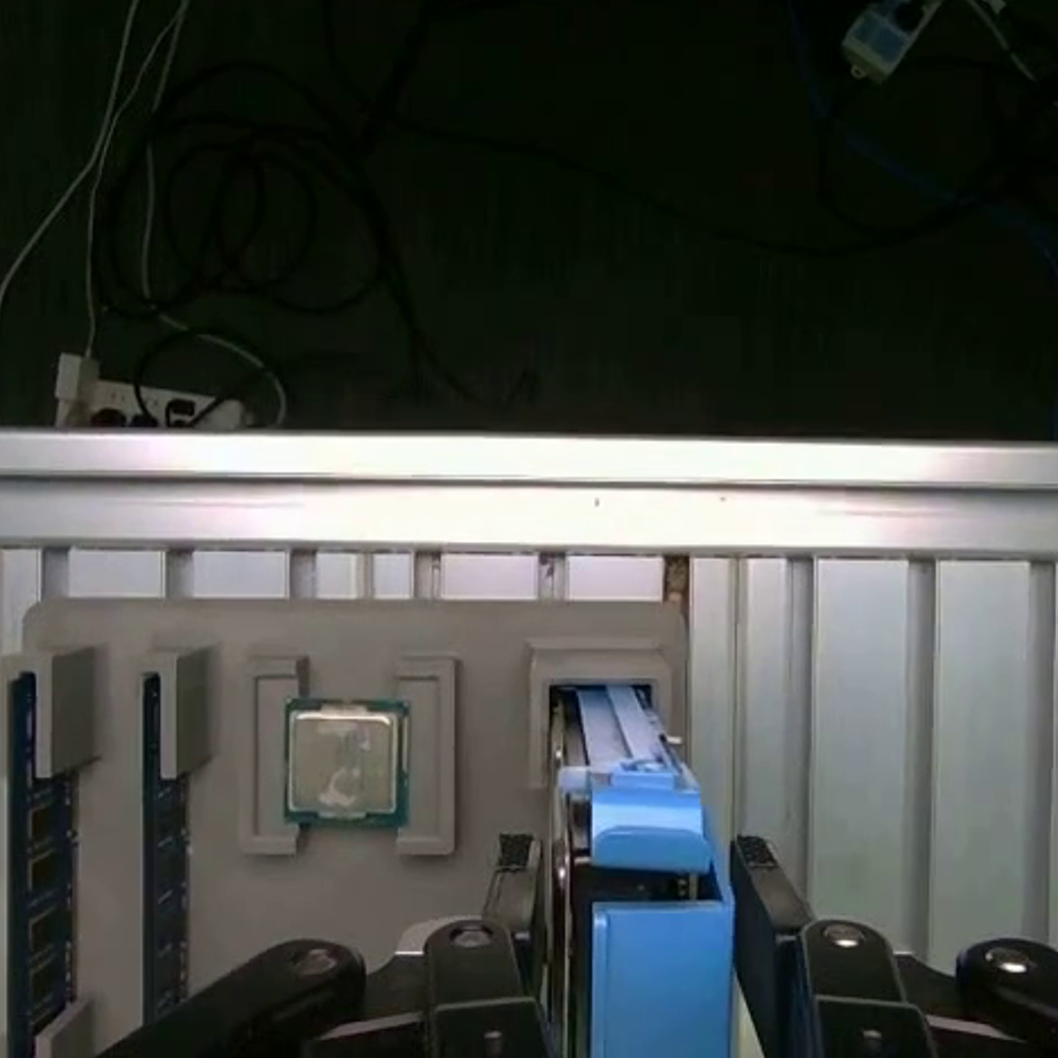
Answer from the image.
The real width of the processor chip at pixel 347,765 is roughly 36 millimeters.
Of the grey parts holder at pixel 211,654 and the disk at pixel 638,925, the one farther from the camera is the grey parts holder.
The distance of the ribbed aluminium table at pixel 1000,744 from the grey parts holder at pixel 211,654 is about 253 millimeters.
